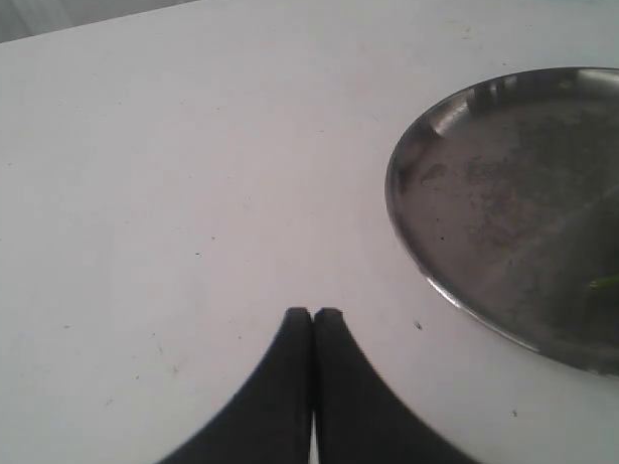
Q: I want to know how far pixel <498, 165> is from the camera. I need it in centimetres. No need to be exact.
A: 34 centimetres
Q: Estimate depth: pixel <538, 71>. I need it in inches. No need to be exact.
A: 15 inches
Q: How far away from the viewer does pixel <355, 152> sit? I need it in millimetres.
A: 370 millimetres
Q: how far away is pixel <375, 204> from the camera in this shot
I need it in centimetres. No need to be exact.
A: 33 centimetres
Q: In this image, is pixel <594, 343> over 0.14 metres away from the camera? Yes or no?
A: yes
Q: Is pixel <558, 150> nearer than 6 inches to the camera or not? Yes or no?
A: no
